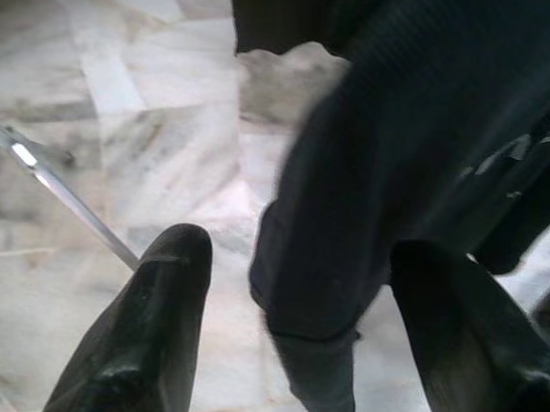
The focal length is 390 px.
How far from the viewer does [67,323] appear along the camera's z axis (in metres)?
0.77

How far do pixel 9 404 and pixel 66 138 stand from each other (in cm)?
59.3

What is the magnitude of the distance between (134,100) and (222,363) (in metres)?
0.69

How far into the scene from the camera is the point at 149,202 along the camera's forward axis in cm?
86.9

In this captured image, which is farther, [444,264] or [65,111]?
[65,111]

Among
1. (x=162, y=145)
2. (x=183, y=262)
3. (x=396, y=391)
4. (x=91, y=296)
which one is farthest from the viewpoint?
(x=162, y=145)

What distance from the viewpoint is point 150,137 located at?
0.95m

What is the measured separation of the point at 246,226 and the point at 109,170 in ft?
1.18

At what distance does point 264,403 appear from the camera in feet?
2.25

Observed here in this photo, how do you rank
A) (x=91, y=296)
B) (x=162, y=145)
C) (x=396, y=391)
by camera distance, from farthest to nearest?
(x=162, y=145), (x=91, y=296), (x=396, y=391)

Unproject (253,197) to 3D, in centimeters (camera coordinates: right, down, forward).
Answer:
(-4.6, -1.7, 86.2)

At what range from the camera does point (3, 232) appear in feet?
2.81

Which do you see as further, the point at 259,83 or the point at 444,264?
the point at 259,83

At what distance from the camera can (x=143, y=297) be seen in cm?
6.4

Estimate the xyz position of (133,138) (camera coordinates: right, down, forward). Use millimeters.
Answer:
(-346, -165, 948)

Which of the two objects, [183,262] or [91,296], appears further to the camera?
[91,296]

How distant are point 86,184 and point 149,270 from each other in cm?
92.7

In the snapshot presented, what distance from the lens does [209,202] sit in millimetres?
862

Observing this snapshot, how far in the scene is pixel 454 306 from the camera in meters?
0.07

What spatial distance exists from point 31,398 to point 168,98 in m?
0.72

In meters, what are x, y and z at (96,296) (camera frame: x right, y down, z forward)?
(-0.365, 0.187, 0.790)

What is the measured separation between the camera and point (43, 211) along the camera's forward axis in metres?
0.87

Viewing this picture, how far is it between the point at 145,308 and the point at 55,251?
35.32 inches
